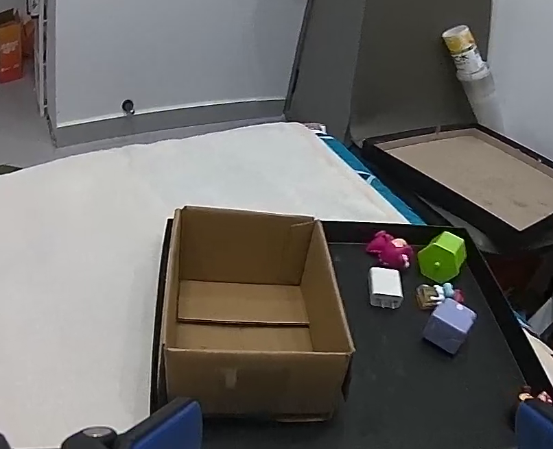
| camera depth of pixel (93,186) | 72.1 cm |
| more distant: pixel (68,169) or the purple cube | pixel (68,169) |
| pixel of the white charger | (385,288) |
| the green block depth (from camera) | 61.8 cm |
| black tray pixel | (421,428) |
